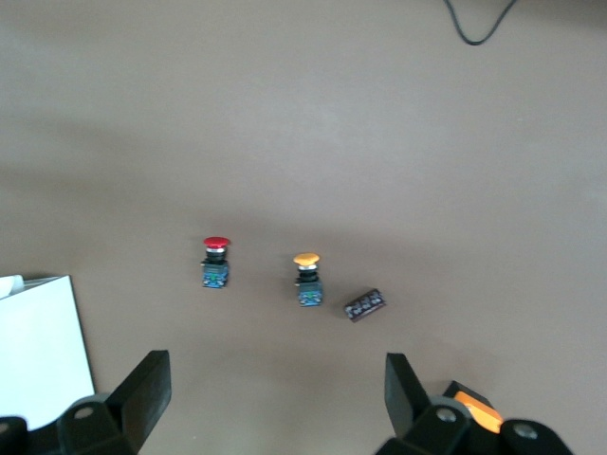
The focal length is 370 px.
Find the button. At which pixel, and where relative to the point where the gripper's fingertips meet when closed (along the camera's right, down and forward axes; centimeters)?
(216, 263), offset (-13.1, -0.4, 42.1)

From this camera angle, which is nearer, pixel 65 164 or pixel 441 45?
pixel 441 45

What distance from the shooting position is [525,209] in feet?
1.846

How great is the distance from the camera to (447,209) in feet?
1.871

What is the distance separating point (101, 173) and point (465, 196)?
1.910 ft

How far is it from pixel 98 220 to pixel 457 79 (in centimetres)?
61.2

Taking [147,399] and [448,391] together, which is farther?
[448,391]

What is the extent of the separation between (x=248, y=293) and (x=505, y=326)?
423 mm

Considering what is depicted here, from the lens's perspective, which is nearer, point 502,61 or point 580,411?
point 502,61

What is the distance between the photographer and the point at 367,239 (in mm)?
585

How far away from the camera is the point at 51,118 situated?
0.588m

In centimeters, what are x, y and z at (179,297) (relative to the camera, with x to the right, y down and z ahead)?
(-21.4, 11.6, 62.2)

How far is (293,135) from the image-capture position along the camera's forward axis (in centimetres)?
56.7

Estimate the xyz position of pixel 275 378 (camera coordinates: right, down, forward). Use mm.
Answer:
(-53, 259, 633)

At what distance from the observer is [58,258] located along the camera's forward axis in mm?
624

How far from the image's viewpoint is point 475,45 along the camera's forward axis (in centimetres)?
53.2

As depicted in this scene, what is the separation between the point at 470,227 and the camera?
0.572 metres

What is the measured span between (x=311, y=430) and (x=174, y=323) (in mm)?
306
